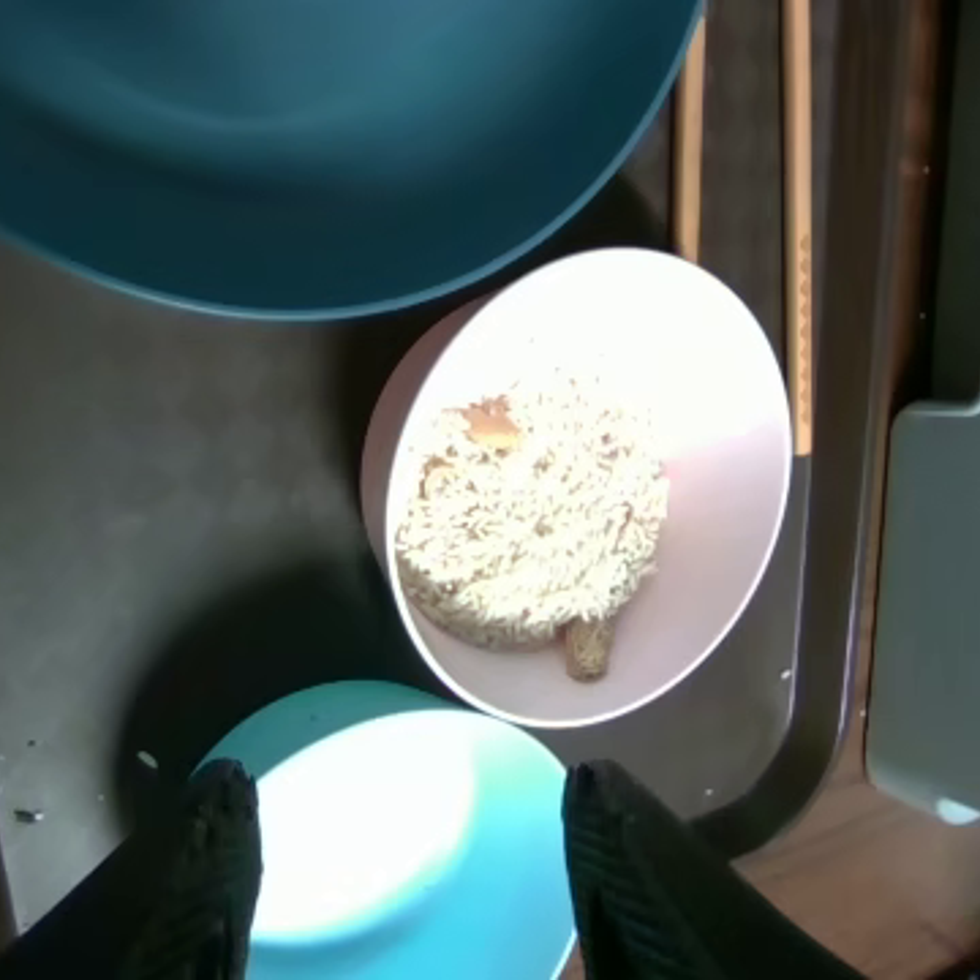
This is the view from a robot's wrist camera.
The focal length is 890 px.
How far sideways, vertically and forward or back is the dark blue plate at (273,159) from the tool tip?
Left 3.1 cm / up 5.1 cm / forward 15.1 cm.
